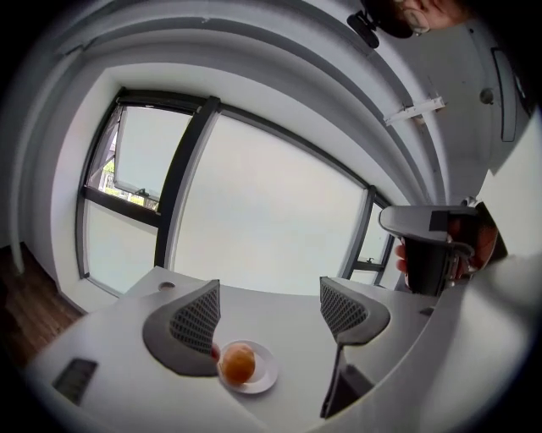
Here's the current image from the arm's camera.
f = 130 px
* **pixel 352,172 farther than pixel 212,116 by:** 16 inches
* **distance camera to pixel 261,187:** 35 inches
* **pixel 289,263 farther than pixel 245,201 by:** 7 inches
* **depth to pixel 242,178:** 33 inches
